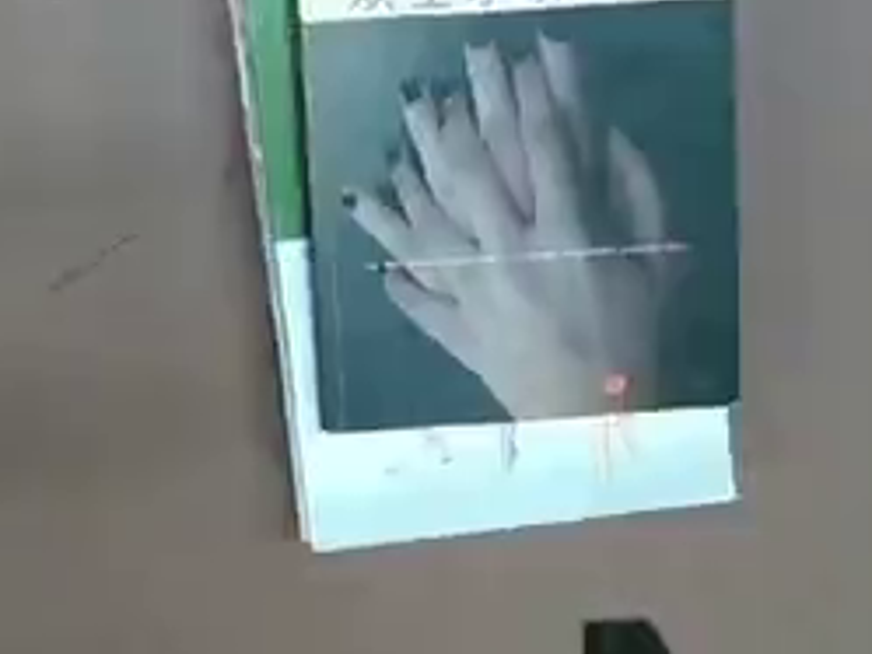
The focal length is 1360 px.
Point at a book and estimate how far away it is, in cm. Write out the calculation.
Location: (513, 36)
Opposite edges: (305, 181), (732, 176)
Size in the image = sqrt((732 - 305)^2 + (181 - 176)^2) = 427 px
Real size ≈ 16.4 cm
Distance from the camera = focal length * real size / size in the image = 1360 * 16.4 / 427 = 52.2 cm
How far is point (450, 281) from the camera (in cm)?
52.6
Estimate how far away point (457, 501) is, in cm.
54.6
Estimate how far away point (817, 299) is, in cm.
58.6
